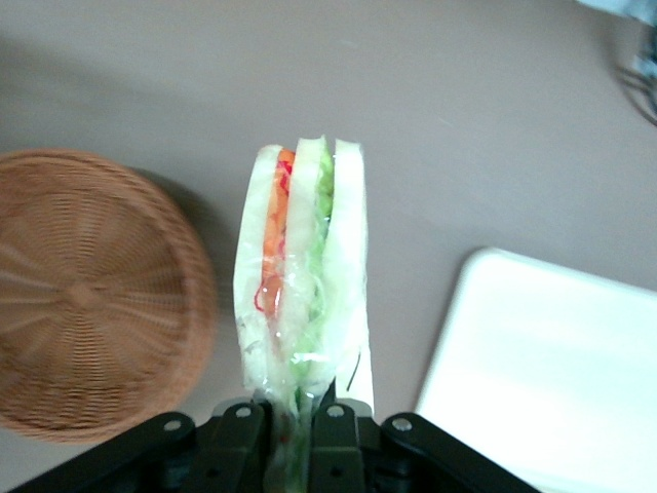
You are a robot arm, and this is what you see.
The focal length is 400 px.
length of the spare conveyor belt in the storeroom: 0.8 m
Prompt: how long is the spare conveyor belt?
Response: 0.8 m

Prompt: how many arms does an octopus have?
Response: An octopus has eight arms.

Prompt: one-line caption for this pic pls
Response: A robot gripper holds up a plastic-wrapped sandwich between a woven basket and a white rectangular item on a grey surface.

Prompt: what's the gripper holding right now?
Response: a wrapped sandwich

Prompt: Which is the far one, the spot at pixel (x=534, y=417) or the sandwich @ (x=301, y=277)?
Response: The spot at pixel (x=534, y=417).

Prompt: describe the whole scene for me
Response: A black gripper holds a sandwich in clear wrap above a plain grey surface. A round woven basket sits on the left and a white rectangular object with rounded corners is on the right. Part of something light blue with a dark cord or wire shows in the top right corner.

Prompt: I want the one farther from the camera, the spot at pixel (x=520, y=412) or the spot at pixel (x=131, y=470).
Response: The spot at pixel (x=520, y=412).

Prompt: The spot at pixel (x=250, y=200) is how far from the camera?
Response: 14.2 centimeters.

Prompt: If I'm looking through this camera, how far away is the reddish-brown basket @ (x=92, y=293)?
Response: 42.0 centimeters.

